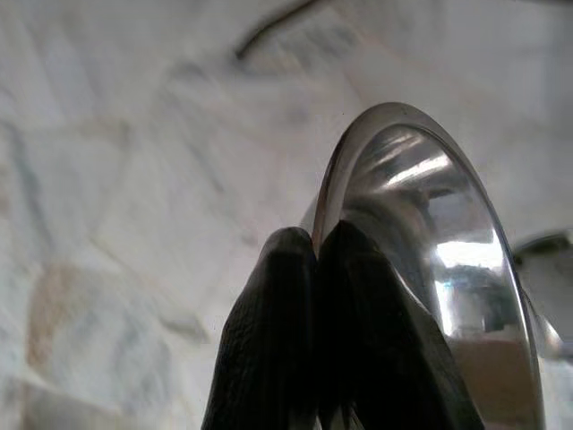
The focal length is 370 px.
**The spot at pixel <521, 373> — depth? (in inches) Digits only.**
7.0

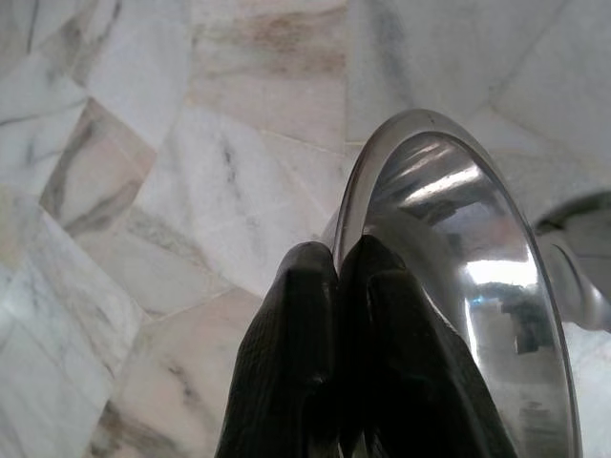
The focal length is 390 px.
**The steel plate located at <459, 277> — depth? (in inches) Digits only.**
7.3

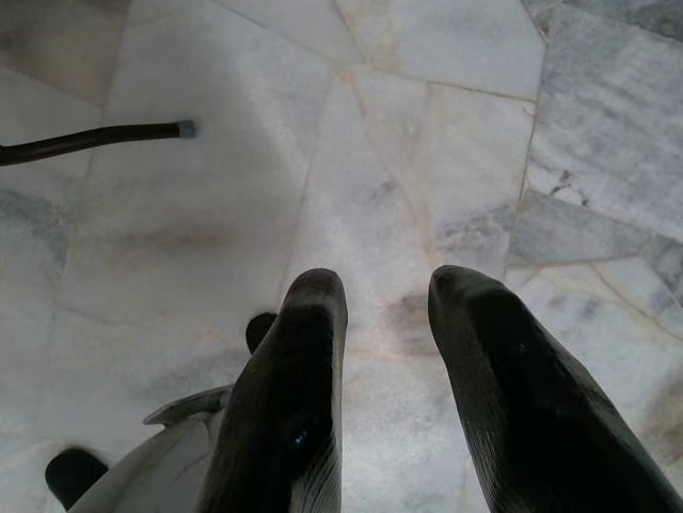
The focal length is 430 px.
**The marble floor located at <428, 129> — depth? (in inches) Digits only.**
26.6

